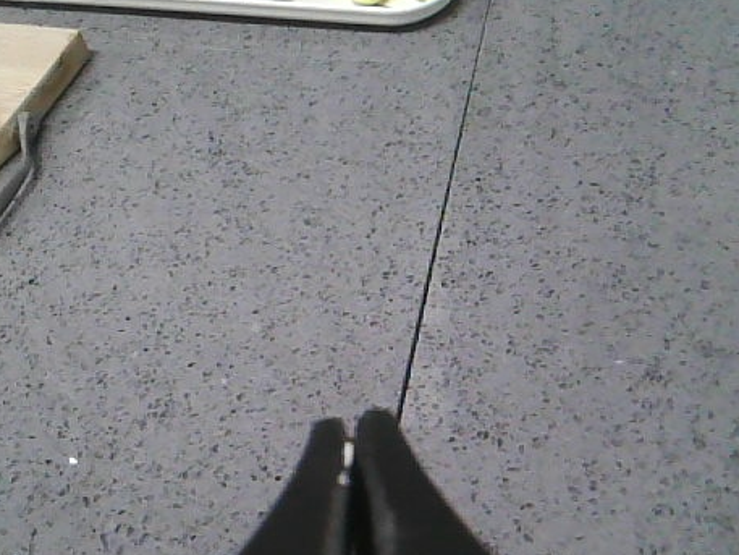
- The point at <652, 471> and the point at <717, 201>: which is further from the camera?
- the point at <717, 201>
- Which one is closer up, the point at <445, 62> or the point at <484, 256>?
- the point at <484, 256>
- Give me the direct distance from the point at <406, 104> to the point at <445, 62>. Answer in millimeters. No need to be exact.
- 37 millimetres
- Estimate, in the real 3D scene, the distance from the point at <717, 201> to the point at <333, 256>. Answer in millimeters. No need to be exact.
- 159 millimetres
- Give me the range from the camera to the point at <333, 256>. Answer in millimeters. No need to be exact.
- 330 millimetres
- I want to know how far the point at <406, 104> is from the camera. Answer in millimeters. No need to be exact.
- 389 millimetres
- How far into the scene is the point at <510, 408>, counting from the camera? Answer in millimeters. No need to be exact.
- 280 millimetres
